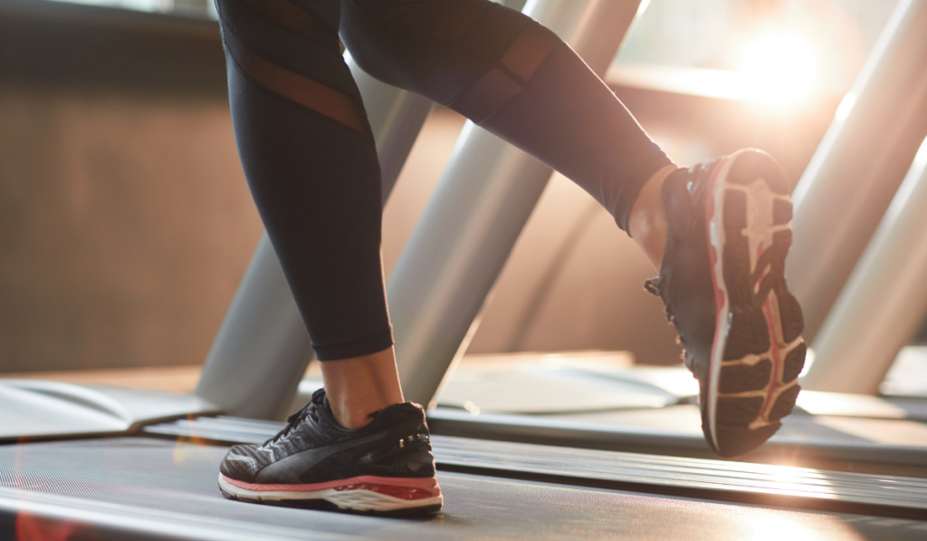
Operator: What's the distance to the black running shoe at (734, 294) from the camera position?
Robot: 97.5 cm
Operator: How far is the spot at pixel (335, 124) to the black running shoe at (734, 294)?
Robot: 38.9 cm
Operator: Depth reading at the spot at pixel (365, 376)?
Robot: 107.4 cm
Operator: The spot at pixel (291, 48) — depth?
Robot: 100.8 cm
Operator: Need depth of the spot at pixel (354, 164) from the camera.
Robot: 102.4 cm
